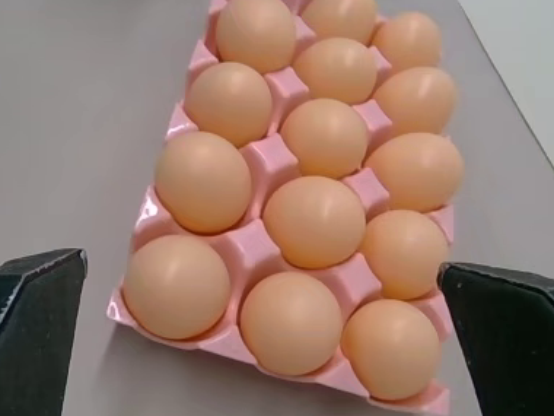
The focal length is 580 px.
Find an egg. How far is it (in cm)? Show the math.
Location: (292, 317)
Edges: (268, 277), (314, 370)
Span in the image = √((314 - 268)² + (370 - 277)²) = 104 px
Physical span ≈ 3.8 cm
Depth = focal length · physical span / span in the image = 580 · 3.8 / 104 = 21.2 cm
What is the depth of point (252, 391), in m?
0.233
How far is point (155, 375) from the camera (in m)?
0.225
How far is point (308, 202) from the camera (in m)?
0.234
